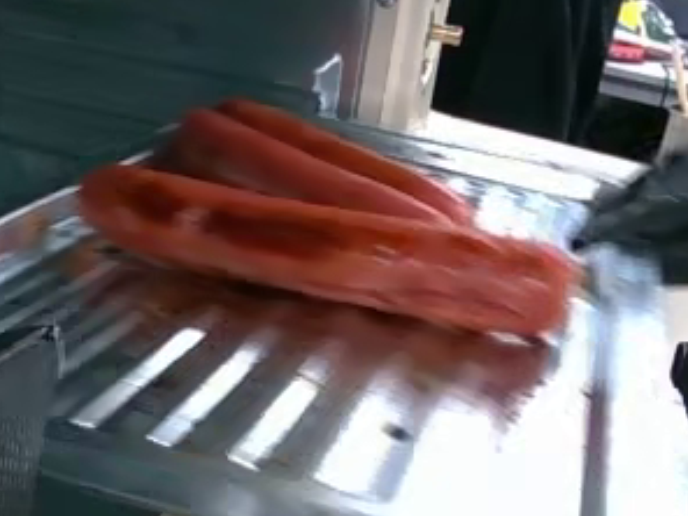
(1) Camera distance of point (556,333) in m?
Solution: 0.222 metres
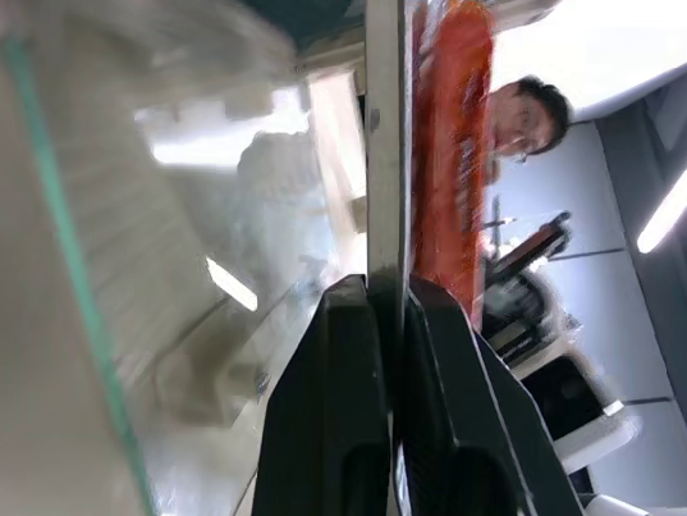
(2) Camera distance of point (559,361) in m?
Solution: 0.239 metres
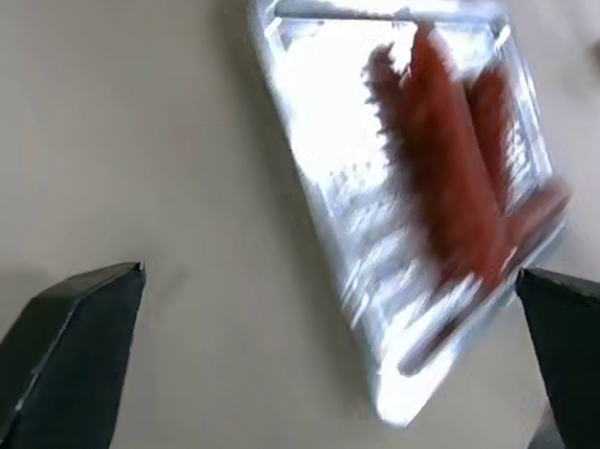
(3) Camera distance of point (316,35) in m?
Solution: 0.172 metres
